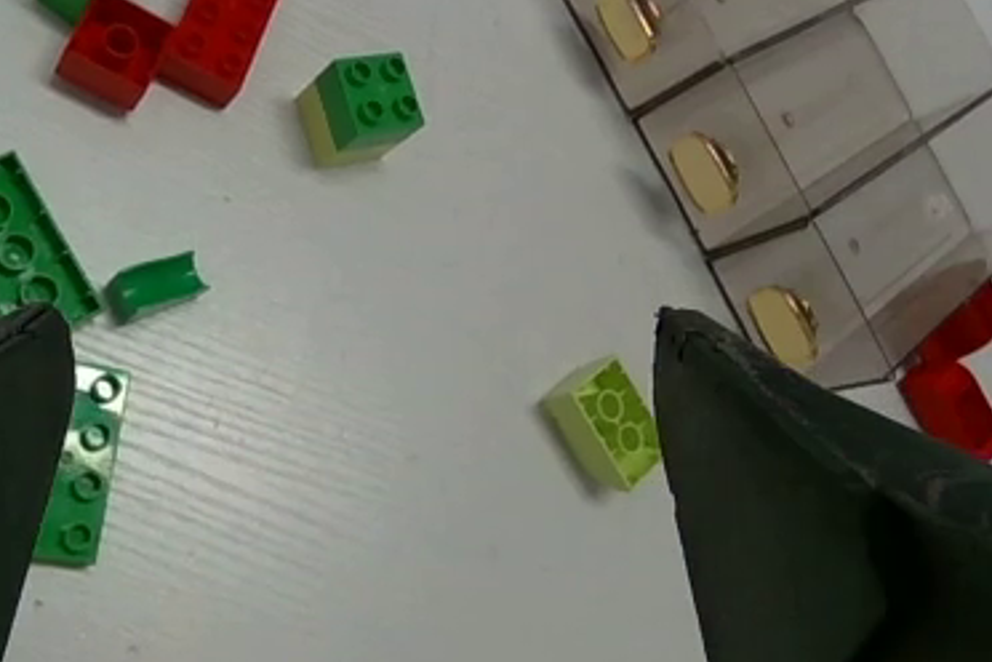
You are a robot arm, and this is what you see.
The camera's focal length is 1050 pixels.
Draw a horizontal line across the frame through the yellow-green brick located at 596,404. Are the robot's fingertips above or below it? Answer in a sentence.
In the frame, the robot's fingertips are above the yellow-green brick located at 596,404.

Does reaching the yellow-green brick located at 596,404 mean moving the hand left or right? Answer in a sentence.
With the gripper as reference, the yellow-green brick located at 596,404 sits to the right.

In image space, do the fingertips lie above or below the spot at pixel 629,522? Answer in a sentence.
The fingertips appear above the spot at pixel 629,522 in the picture.

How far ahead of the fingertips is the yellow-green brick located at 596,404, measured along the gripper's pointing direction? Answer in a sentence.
For the fingertips to be even with the yellow-green brick located at 596,404, the arm must advance 13.2 centimetres.

